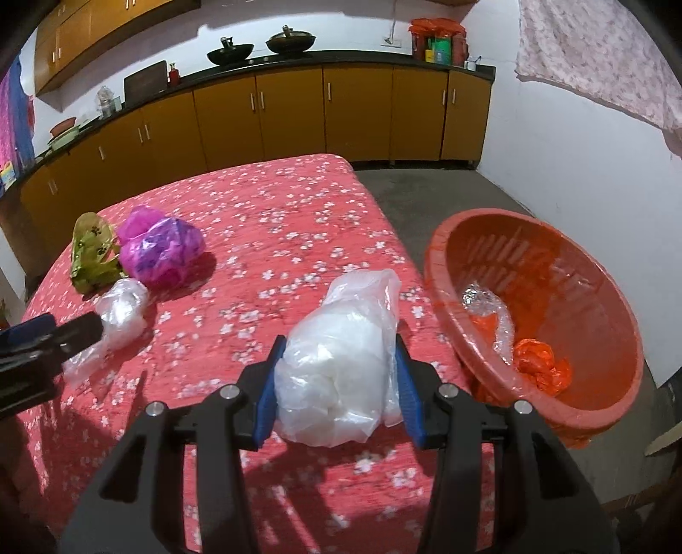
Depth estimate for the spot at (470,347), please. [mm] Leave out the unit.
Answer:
143
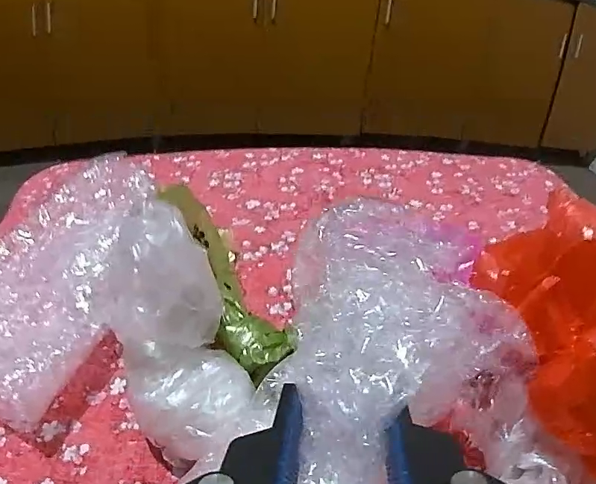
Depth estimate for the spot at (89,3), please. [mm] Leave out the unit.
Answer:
1250
